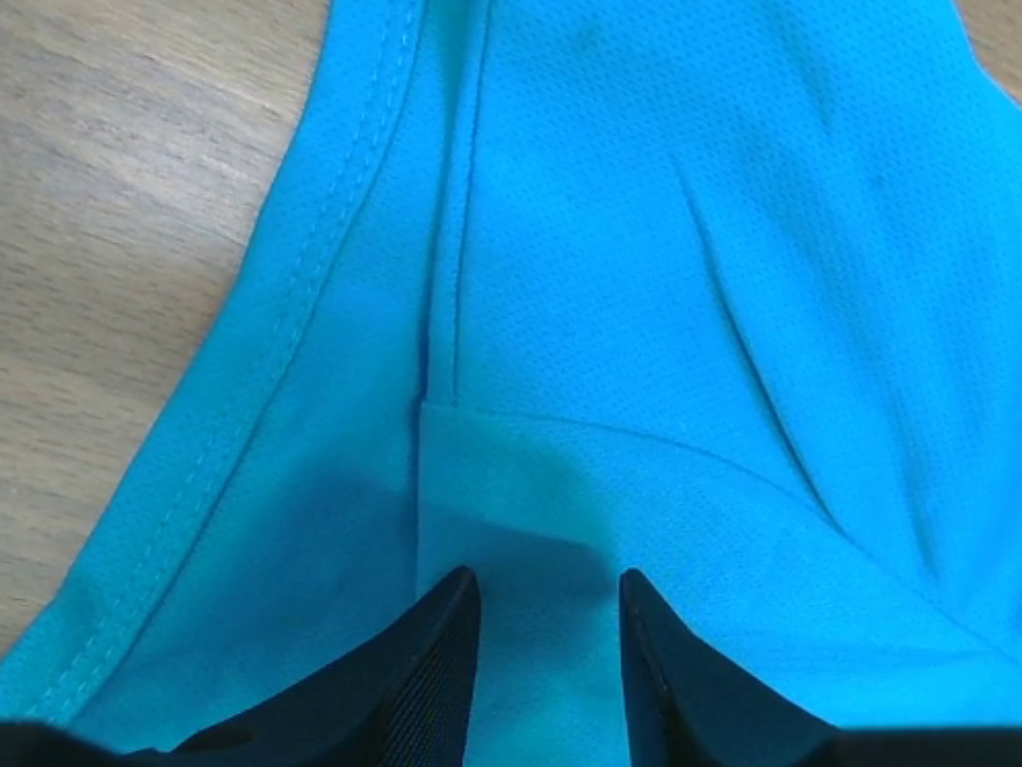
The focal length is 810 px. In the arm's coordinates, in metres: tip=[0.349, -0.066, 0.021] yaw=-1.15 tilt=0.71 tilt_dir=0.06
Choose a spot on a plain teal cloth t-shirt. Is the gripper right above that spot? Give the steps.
Plain teal cloth t-shirt: pixel (706, 288)
Where the gripper would land: (538, 584)
Gap right in the picture ≈ 0.033 m
Gap up in the picture ≈ 0.054 m
Picture right, in the arm's axes = (cos(yaw), sin(yaw)) = (cos(-1.15), sin(-1.15)) = (0.408, -0.913)
Picture up, in the arm's axes = (-sin(yaw), cos(yaw)) = (0.913, 0.408)
Move = gap right × picture right + gap up × picture up = 0.033 × (0.408, -0.913) + 0.054 × (0.913, 0.408) = (0.063, -0.008) m
Goal = tip + move = (0.349, -0.066) + (0.063, -0.008) = (0.412, -0.074) m
Distance to move = √(0.063² + (-0.008)²) = 0.064 m
Lined up (within 0.02 m)? 0.064 ≥ 0.02, so no
